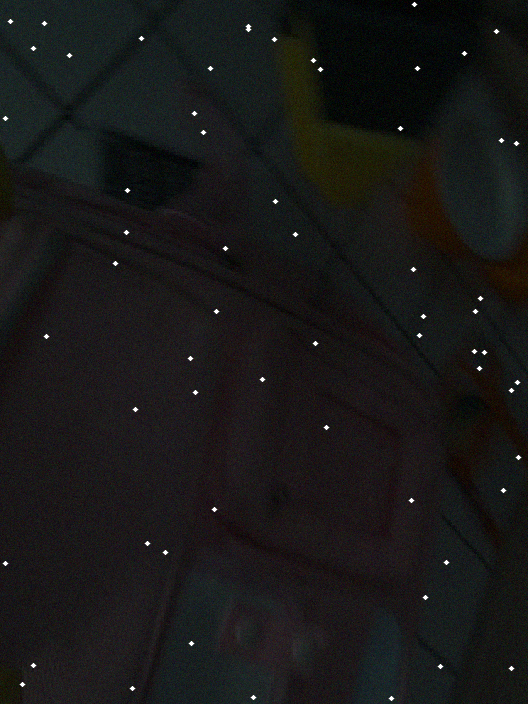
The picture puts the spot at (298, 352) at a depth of 0.359 m.
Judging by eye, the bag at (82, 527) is 0.257 m from the camera.
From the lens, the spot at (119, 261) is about 0.298 m away.
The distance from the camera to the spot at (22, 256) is 0.265 m.
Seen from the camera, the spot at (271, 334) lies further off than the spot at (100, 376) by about 0.065 m.
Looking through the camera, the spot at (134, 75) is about 0.426 m away.
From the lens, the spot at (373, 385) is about 0.403 m away.
